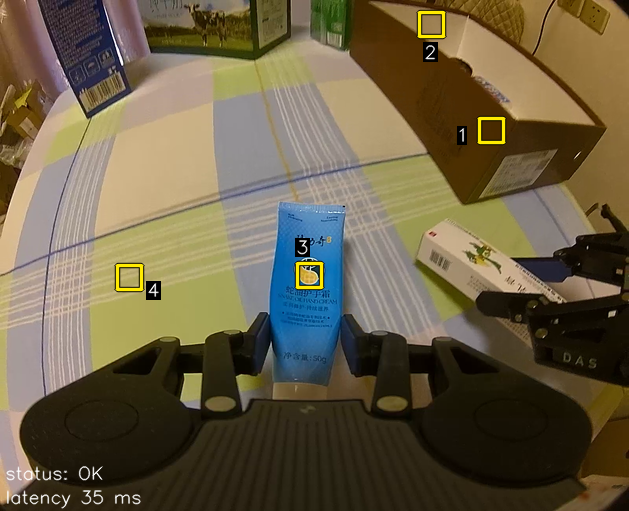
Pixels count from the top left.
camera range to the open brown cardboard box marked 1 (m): 0.202
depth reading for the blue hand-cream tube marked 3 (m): 0.169
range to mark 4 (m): 0.233
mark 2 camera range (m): 0.379
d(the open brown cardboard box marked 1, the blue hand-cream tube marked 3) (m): 0.199
